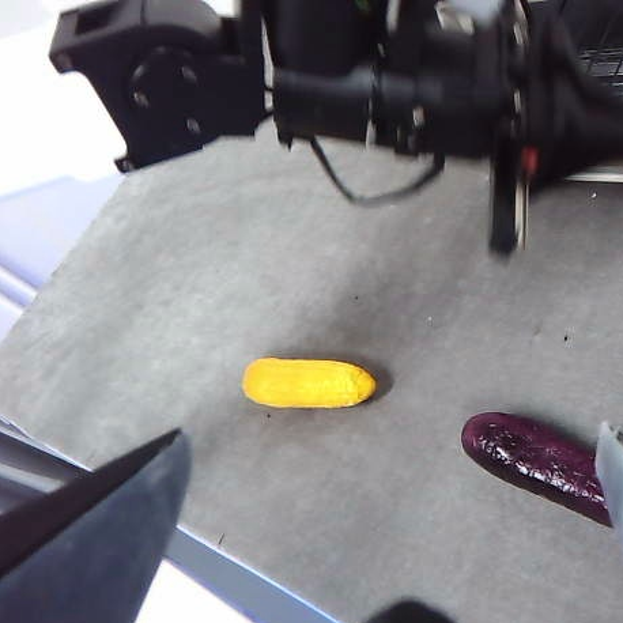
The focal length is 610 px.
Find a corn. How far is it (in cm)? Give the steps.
Position in the image: (274, 381)
Edge pixels: (308, 359), (308, 407)
Span in pixels = 407 - 359 = 48 px
Physical span ≈ 4.1 cm
Depth = focal length × physical span / span in pixels = 610 × 4.1 / 48 = 52.1 cm
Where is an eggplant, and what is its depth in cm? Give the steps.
Position in the image: (524, 452)
Edge pixels: (530, 491), (556, 431)
Span in pixels = √((556 - 530)² + (491 - 431)²) = 65 px
Physical span ≈ 4.3 cm
Depth = focal length × physical span / span in pixels = 610 × 4.3 / 65 = 40.4 cm
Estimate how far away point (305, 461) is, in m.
0.524
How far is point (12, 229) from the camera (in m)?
1.432
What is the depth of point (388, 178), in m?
0.670
